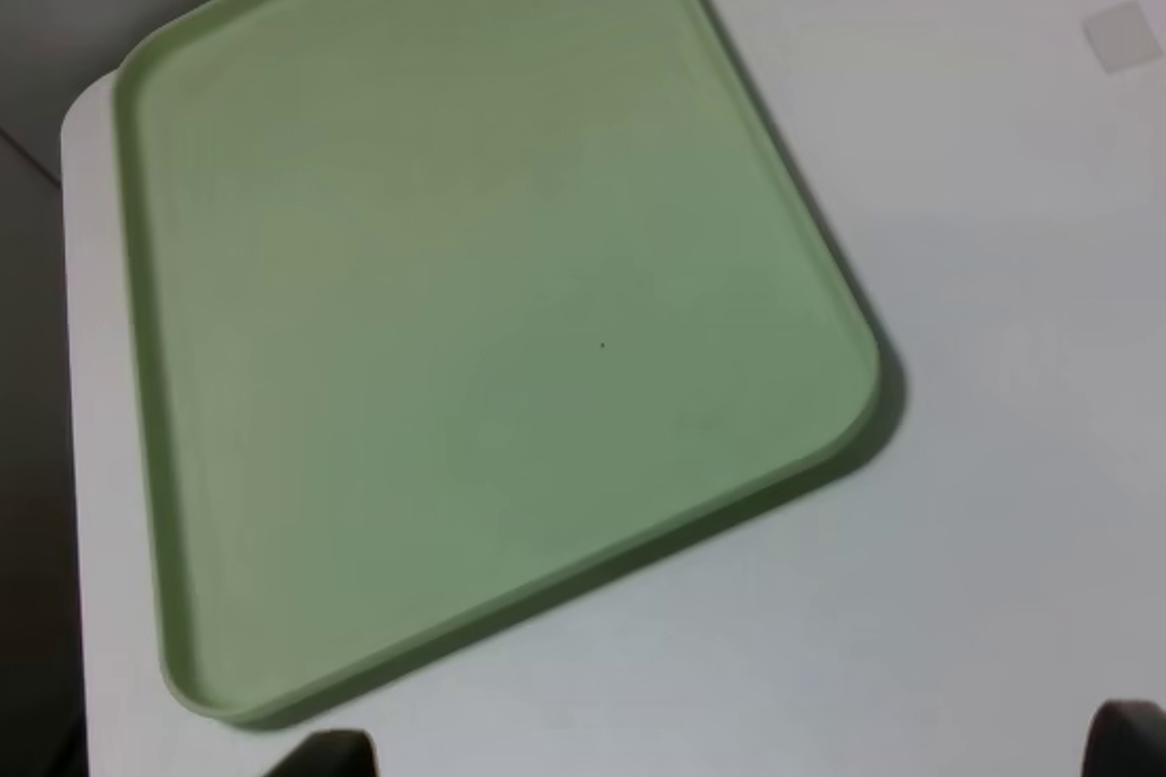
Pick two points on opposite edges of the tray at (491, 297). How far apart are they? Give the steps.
Actual size ≈ 25.6 cm
Opposite edges: (141, 420), (759, 111)
Size in pixels = sqrt((759 - 141)^2 + (420 - 111)^2) = 691 px
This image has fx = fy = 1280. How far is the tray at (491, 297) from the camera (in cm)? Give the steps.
Depth = focal length * actual size / size in pixels = 1280 * 25.6 / 691 = 47.4 cm
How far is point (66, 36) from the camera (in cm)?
60.7
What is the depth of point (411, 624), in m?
0.409
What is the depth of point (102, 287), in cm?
54.5
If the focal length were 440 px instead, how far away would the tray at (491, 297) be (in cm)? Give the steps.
Depth = focal length * actual size / size in pixels = 440 * 25.6 / 691 = 16.3 cm
